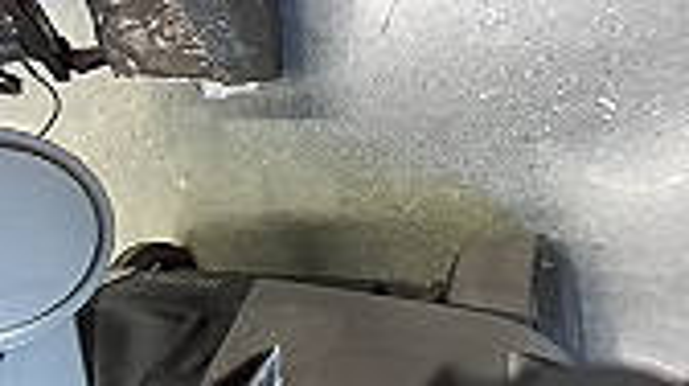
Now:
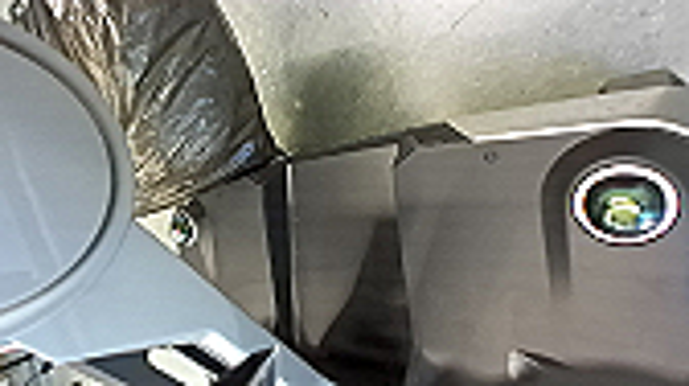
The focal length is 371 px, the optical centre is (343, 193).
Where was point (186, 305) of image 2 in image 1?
out of view
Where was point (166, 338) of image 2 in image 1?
out of view
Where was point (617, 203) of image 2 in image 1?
out of view
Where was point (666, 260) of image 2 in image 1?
out of view
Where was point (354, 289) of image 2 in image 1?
out of view
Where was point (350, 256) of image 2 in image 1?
out of view
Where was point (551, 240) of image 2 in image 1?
out of view
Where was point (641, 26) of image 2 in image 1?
[524, 156]
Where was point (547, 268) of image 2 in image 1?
out of view
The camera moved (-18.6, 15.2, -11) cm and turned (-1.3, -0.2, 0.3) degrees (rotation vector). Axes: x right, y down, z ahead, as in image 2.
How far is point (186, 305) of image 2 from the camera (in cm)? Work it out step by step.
In image 1: out of view, so can't triangulate
Depth by eye ≈ 21.0 cm
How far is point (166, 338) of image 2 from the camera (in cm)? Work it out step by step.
In image 1: out of view, so can't triangulate
Depth by eye ≈ 20.0 cm
